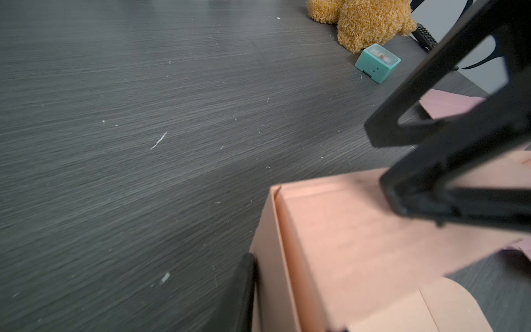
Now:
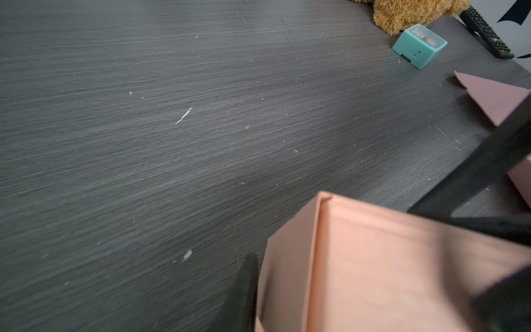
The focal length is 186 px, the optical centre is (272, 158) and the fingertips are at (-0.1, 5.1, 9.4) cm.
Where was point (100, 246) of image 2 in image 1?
[74, 279]
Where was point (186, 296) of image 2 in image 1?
[164, 318]
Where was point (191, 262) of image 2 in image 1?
[169, 284]
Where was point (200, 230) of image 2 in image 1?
[177, 252]
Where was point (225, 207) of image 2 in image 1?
[201, 227]
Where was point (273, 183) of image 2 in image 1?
[247, 200]
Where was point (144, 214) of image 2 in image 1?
[120, 242]
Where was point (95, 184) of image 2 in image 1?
[68, 217]
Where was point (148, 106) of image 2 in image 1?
[122, 134]
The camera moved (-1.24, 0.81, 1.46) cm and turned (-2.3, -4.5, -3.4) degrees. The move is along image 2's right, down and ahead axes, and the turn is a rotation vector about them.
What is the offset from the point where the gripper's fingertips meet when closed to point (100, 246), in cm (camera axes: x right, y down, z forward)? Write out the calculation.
In image 1: (74, 279)
Lens distortion: small
Corrected for the turn = (74, 279) rotated by (2.3, 4.5, 3.4) degrees = (101, 250)
Shift in y = 250 − 246 = 4 px, too small to triangulate
Depth by eye ≈ 12.1 cm
Right of the camera ≈ -11.2 cm
Down from the camera ≈ 5.4 cm
Offset = (right, down, depth) − fingertips = (-11.2, 5.4, 12.1) − (-0.1, 5.1, 9.4) = (-11.1, 0.3, 2.7) cm
Between the fingers? no
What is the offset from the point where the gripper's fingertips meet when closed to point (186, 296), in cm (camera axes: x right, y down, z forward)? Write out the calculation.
In image 1: (164, 318)
Lens distortion: small
Corrected for the turn = (164, 318) rotated by (2.3, 4.5, 3.4) degrees = (177, 294)
Shift in x = 177 − 186 = -9 px, too small to triangulate
Depth by eye ≈ 11.7 cm
Right of the camera ≈ -5.4 cm
Down from the camera ≈ 8.2 cm
Offset = (right, down, depth) − fingertips = (-5.4, 8.2, 11.7) − (-0.1, 5.1, 9.4) = (-5.3, 3.1, 2.3) cm
Between the fingers? no
